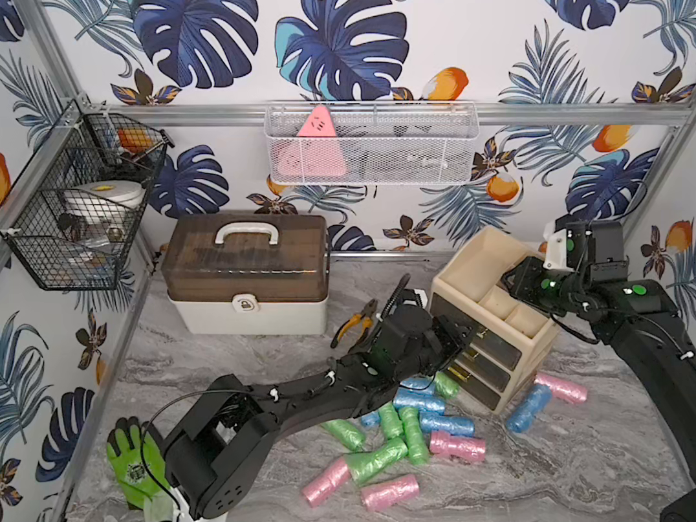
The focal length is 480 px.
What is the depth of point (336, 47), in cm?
87.4
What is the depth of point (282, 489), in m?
0.873
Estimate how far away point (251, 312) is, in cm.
98.7
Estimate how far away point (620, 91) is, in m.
0.946
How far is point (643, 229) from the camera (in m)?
1.133
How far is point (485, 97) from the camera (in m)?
0.953
